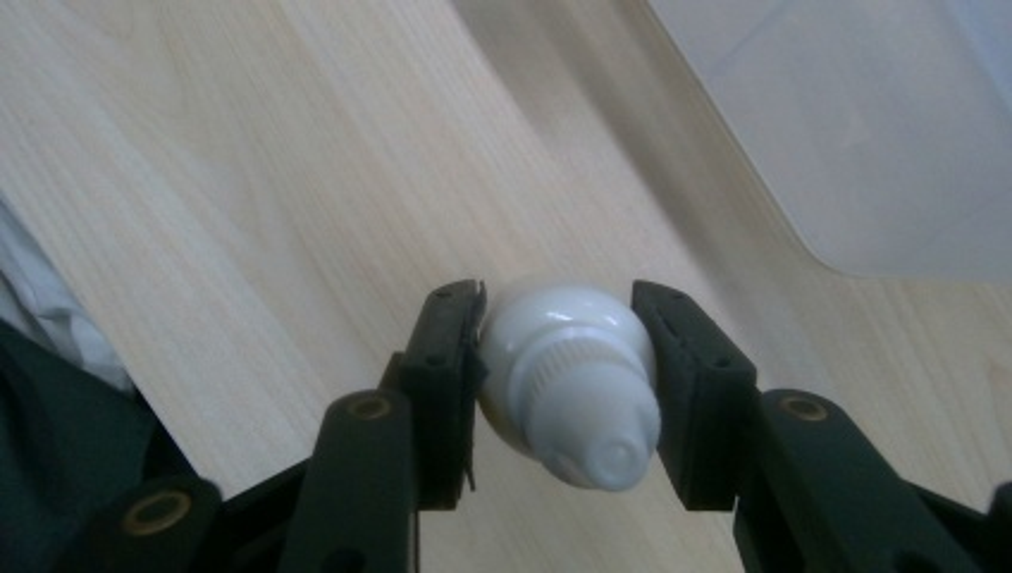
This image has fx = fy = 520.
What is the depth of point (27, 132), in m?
0.172
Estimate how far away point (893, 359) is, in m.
0.186
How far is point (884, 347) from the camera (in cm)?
18.6
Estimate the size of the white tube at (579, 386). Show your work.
Real span ~ 2.8 cm
Edges: (483, 386), (655, 386)
Span in the image = 655 - 483 = 172 px
